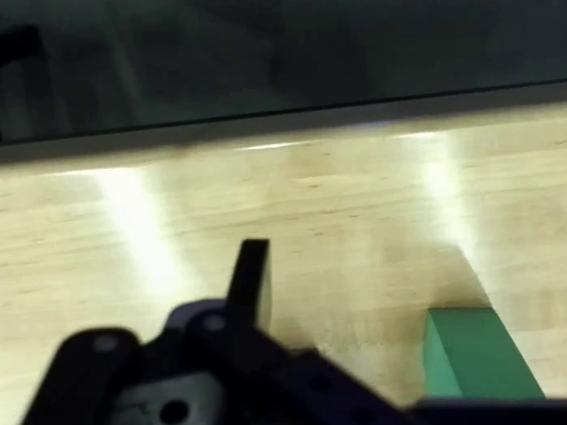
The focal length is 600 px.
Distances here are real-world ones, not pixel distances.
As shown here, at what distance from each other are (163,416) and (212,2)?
39.45 inches

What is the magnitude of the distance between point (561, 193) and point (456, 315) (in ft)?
0.269

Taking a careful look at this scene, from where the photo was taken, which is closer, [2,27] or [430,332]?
[430,332]

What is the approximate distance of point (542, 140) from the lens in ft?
0.908

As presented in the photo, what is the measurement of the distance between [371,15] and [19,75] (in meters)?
0.630

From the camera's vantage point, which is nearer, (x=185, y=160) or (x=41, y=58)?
(x=185, y=160)

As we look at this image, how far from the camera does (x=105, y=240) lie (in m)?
0.300

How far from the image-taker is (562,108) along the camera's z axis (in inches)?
10.72

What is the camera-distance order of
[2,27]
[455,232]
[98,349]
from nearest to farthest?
1. [98,349]
2. [455,232]
3. [2,27]

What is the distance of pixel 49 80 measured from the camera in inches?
42.76

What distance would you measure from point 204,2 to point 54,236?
2.688ft

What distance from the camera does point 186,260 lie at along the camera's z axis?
0.303 meters

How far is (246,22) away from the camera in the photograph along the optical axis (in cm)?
103.9

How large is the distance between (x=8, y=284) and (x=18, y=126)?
35.47 inches

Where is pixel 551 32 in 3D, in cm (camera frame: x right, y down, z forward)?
(48.4, -32.6, 103.7)

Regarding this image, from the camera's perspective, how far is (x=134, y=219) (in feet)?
0.968

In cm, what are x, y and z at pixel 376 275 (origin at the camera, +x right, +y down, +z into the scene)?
(4.8, 3.3, 30.6)

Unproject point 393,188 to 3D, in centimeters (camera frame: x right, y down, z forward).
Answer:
(5.4, -1.2, 28.7)

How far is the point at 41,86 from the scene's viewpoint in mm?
1090

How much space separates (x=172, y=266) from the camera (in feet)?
1.000

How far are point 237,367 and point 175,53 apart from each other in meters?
1.026

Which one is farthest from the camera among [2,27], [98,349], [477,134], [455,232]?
[2,27]

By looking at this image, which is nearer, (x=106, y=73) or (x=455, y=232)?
(x=455, y=232)
